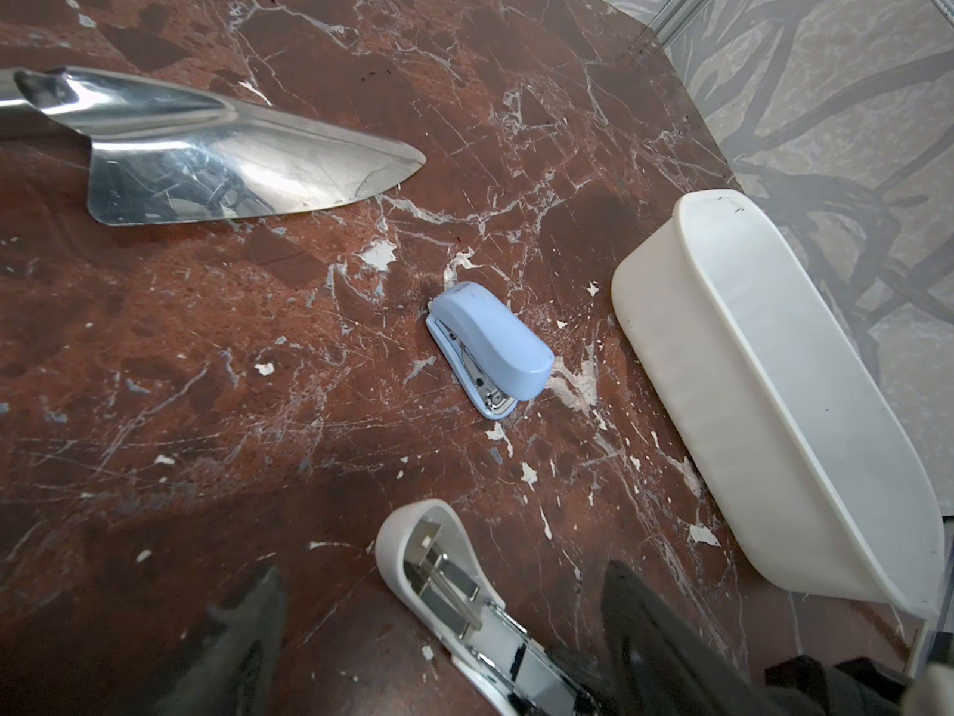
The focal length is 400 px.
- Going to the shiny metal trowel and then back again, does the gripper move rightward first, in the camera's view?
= no
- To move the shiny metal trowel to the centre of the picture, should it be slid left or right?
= right
